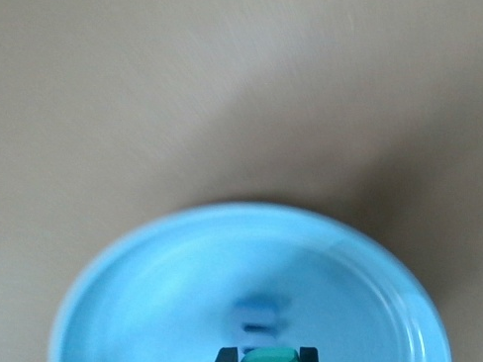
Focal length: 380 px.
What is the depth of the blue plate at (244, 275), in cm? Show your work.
Actual size ≈ 17.3 cm
Edge pixels: (58, 314), (435, 313)
Size in pixels = √((435 - 58)² + (314 - 313)²) = 377 px
Depth = focal length × actual size / size in pixels = 380 × 17.3 / 377 = 17.4 cm
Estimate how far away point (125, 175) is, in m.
0.183
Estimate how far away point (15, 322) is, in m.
0.206
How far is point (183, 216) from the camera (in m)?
0.161
